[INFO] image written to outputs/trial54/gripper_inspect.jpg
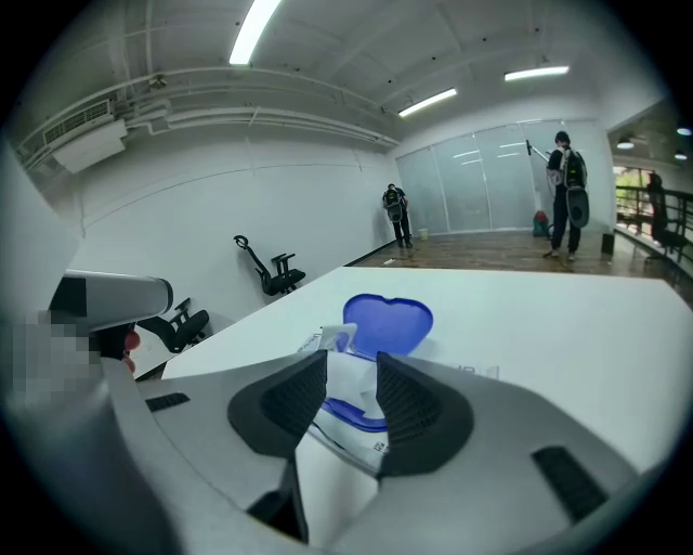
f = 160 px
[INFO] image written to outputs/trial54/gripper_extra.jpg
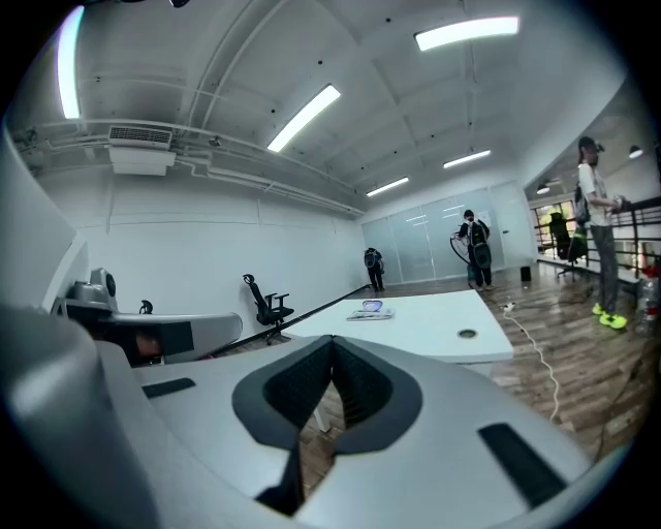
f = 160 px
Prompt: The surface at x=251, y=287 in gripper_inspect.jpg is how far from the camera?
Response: Relative to the camera, the surface at x=251, y=287 in gripper_inspect.jpg sits at a depth of 2.07 metres.

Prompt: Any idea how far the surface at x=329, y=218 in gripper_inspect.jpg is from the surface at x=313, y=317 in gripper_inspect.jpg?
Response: Between the surface at x=329, y=218 in gripper_inspect.jpg and the surface at x=313, y=317 in gripper_inspect.jpg, the distance is 2.81 metres.

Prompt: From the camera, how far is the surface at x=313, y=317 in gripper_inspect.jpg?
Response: The surface at x=313, y=317 in gripper_inspect.jpg sits 0.30 metres from the camera.

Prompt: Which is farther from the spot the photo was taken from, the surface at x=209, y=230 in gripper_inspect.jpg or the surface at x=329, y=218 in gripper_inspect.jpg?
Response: Given the surface at x=209, y=230 in gripper_inspect.jpg and the surface at x=329, y=218 in gripper_inspect.jpg, the farther one from the lens is the surface at x=329, y=218 in gripper_inspect.jpg.

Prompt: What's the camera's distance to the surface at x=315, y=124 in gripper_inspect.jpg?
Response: The estimated depth of the surface at x=315, y=124 in gripper_inspect.jpg from the camera is 2.09 metres.

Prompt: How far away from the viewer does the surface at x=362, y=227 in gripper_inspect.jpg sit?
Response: The camera depth at the surface at x=362, y=227 in gripper_inspect.jpg is 3.39 metres.

